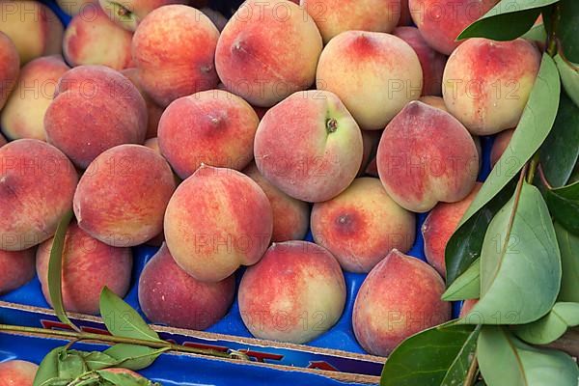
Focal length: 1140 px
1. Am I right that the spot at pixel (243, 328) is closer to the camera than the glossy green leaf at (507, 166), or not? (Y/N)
N
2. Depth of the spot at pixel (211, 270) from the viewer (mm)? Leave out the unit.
718
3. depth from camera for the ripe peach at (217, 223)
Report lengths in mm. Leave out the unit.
703
